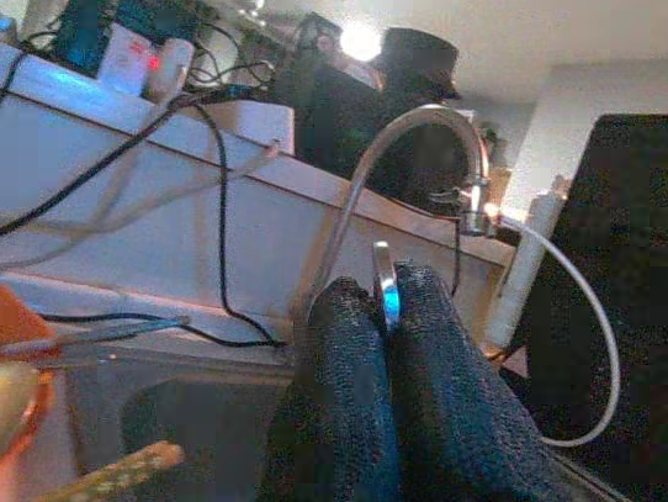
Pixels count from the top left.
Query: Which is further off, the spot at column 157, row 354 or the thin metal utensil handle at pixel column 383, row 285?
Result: The spot at column 157, row 354.
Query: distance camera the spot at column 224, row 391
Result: Approximately 47.4 cm.
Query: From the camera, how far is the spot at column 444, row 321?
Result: Approximately 7.6 cm.
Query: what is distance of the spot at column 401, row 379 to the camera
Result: Approximately 7.1 cm.
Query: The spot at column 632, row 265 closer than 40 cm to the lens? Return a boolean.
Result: False
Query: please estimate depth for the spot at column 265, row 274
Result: Approximately 58.1 cm.
